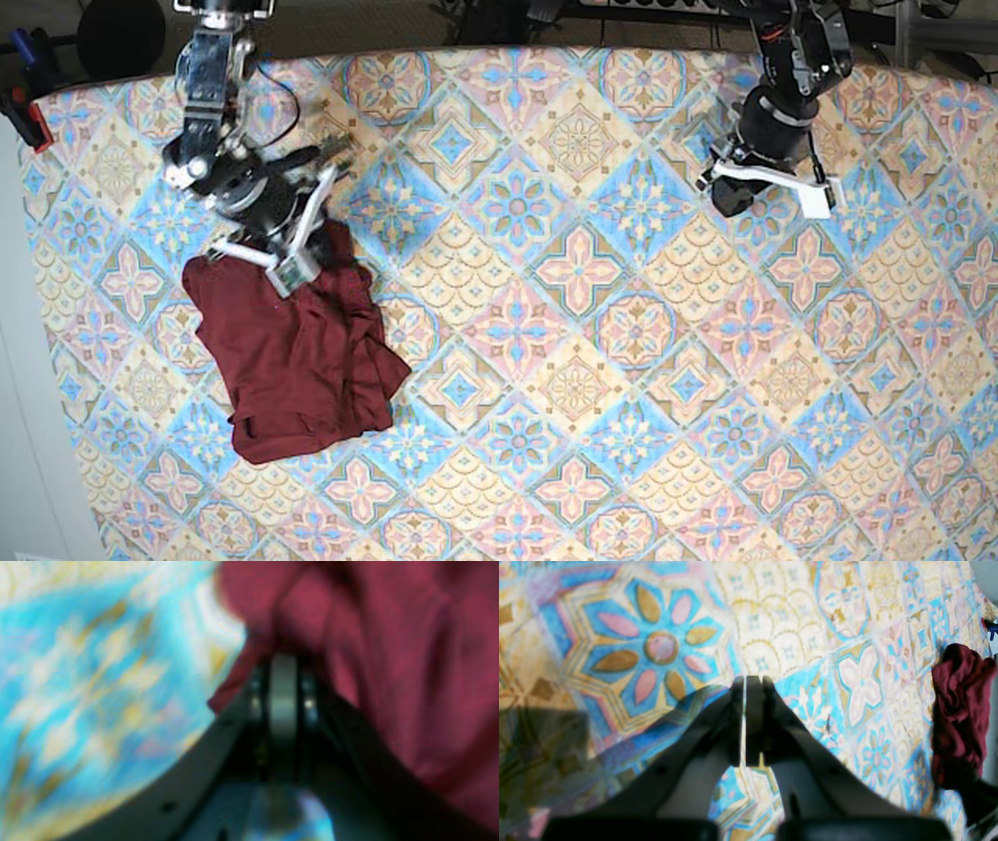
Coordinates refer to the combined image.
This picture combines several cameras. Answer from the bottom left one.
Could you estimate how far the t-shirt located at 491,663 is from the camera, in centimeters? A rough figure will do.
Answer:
I'd say 11 centimeters.
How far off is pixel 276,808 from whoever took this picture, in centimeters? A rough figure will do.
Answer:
12 centimeters.
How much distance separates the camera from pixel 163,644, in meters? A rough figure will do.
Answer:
The depth is 0.12 meters.
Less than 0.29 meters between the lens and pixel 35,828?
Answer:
Yes
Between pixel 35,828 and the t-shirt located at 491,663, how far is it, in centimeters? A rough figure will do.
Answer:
That's roughly 19 centimeters.
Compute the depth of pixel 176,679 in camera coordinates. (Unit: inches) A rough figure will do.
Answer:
That's 5 inches.
